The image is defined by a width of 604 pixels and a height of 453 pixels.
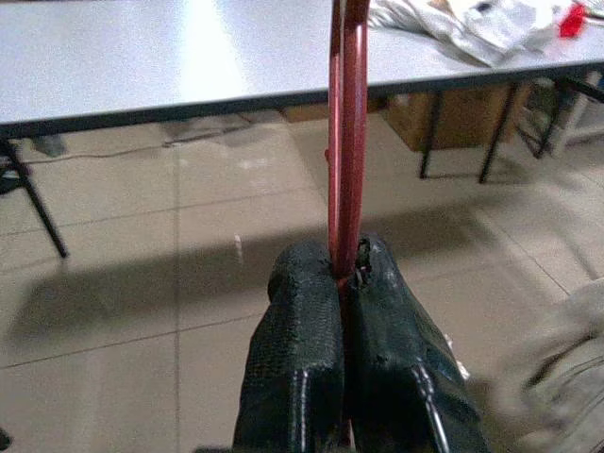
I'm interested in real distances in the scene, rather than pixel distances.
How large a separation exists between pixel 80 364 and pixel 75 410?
10.9 centimetres

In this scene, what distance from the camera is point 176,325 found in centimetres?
100.3

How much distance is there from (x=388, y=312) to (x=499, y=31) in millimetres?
560

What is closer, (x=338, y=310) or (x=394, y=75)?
(x=338, y=310)

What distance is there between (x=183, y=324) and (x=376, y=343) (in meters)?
1.026

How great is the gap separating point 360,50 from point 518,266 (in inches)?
51.27

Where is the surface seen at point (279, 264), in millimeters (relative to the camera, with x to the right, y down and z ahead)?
(-6, 8, 81)

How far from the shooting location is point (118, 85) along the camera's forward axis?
0.479 meters

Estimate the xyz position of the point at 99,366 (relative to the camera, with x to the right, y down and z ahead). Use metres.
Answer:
(-0.491, 0.331, 0.915)

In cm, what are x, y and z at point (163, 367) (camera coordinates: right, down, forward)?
(-33.8, 33.3, 91.5)

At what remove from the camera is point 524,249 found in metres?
1.241

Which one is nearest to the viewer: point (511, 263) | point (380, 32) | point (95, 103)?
point (95, 103)

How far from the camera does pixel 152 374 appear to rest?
905 millimetres

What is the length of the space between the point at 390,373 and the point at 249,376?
0.022 meters

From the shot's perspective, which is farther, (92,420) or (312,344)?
(92,420)

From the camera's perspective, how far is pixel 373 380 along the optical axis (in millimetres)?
60

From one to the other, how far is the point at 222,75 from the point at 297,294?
495 millimetres

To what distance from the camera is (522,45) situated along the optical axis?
52.2 cm

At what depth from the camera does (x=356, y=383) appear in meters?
0.064

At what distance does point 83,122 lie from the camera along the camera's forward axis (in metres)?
0.416

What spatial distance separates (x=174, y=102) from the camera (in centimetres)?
44.0

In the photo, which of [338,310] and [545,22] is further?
[545,22]

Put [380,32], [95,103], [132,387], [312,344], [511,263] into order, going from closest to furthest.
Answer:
[312,344] < [95,103] < [380,32] < [132,387] < [511,263]
